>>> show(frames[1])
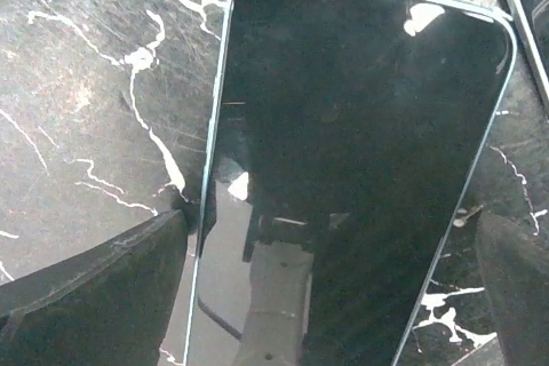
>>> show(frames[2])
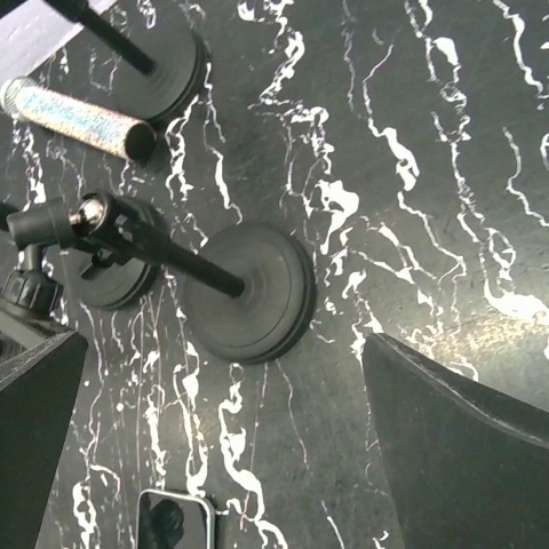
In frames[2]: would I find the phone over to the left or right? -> left
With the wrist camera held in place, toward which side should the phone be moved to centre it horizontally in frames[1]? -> left
